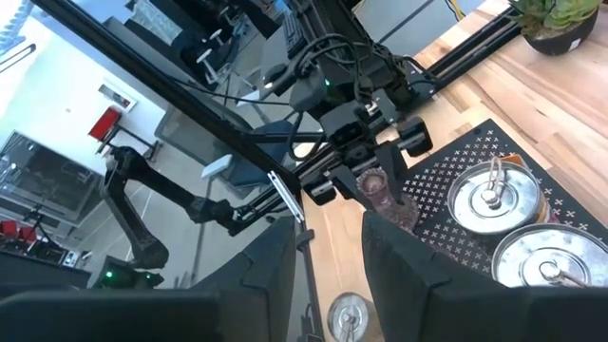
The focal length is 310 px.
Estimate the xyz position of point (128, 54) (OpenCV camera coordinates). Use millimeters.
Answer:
(-362, -249, 640)

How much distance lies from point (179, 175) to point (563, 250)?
13.975 ft

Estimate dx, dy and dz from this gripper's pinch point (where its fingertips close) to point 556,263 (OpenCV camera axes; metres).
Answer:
(0.179, 0.048, 0.116)

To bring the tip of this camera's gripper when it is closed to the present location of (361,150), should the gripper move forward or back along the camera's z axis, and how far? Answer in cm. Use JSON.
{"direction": "forward", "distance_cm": 30.1}

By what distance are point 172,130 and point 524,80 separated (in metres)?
1.97

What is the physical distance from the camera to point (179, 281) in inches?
109.59

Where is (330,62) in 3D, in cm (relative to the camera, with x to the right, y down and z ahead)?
(4.5, -17.2, 47.4)

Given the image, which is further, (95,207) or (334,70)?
(95,207)

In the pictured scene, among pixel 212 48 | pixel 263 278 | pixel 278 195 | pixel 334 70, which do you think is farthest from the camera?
pixel 212 48

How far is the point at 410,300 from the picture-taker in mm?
68

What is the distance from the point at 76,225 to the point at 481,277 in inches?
261.93

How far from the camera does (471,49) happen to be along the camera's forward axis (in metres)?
0.70

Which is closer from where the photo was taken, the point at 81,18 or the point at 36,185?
the point at 81,18

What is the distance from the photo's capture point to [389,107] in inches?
30.07

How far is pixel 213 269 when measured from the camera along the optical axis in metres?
2.52

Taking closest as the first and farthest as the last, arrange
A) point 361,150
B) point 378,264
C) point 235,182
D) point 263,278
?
point 263,278 → point 378,264 → point 361,150 → point 235,182

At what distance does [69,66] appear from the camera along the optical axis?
15.828 feet

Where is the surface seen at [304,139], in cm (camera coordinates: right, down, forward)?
(0.9, -8.6, 77.6)

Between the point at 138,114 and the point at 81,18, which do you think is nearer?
the point at 81,18

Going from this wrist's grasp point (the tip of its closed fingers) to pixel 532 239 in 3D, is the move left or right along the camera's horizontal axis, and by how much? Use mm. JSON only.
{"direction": "right", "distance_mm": 174}

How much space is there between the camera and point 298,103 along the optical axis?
446mm

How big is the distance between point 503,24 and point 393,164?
0.54 meters

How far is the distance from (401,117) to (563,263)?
55.8 cm

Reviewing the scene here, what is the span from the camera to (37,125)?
16.225ft

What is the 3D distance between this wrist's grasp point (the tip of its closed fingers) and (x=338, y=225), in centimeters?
60.6

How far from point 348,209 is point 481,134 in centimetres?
34.7

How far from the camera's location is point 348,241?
657 mm
